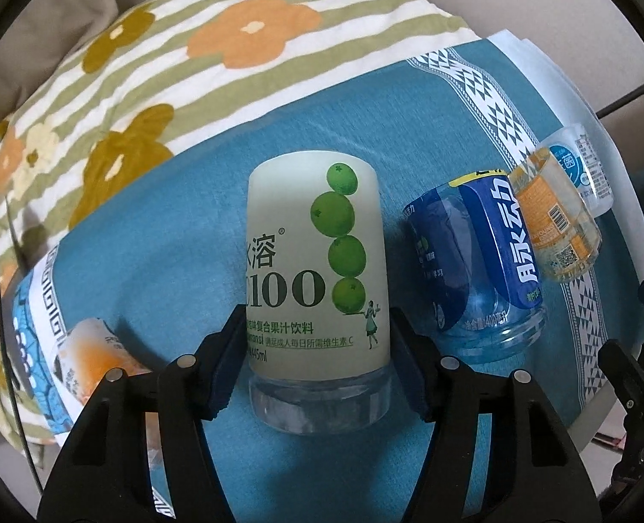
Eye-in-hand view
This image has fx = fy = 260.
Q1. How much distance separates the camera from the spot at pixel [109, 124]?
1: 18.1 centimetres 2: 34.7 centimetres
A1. 2

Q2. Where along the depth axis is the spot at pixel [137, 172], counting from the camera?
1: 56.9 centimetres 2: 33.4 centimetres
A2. 2

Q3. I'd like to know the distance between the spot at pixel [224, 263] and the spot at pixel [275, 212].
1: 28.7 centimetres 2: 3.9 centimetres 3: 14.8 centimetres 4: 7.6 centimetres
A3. 4

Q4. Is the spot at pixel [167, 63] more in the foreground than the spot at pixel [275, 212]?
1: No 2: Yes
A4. 1

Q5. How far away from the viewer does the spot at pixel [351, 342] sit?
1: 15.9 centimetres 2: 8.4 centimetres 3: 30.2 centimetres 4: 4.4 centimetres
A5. 2

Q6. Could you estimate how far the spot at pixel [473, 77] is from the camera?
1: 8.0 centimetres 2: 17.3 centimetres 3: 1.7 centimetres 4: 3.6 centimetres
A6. 2

